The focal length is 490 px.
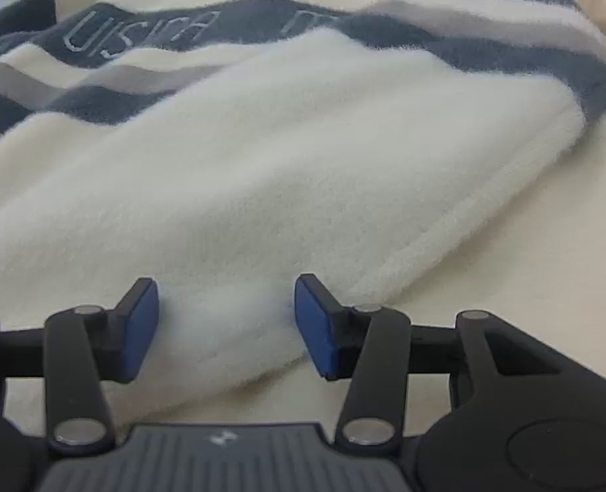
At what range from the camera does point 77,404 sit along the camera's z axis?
6.3 cm

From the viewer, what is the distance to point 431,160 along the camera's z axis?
171 mm

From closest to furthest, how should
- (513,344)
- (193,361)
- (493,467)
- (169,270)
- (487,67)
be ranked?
(493,467)
(513,344)
(193,361)
(169,270)
(487,67)

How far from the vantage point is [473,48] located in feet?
0.682

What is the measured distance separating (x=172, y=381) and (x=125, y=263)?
0.048 metres

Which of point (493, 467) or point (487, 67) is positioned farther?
point (487, 67)

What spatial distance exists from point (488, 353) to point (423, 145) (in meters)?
0.111

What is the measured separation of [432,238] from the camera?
16.3cm

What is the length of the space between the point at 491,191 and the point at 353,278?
0.061 meters

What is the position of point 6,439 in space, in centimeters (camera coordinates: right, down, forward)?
(-3.6, 2.6, 5.1)

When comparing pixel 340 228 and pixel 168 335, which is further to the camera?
pixel 340 228

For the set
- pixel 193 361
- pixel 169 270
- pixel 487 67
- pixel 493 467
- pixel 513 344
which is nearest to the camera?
pixel 493 467

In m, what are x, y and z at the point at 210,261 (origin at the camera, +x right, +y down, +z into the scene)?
(-0.031, 0.006, 0.164)

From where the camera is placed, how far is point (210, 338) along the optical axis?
0.438 ft

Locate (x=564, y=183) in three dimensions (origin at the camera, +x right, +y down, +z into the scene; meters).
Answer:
(0.104, -0.021, 0.172)

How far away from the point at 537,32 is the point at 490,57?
0.037 metres

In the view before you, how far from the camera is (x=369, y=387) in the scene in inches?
2.92

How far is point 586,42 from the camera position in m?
0.193

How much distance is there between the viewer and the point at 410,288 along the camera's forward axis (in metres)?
0.165

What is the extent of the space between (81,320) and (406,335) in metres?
0.062

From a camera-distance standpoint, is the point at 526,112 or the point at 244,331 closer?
the point at 244,331

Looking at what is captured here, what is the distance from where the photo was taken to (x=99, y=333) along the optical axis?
0.093 meters

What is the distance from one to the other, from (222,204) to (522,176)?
0.366 feet
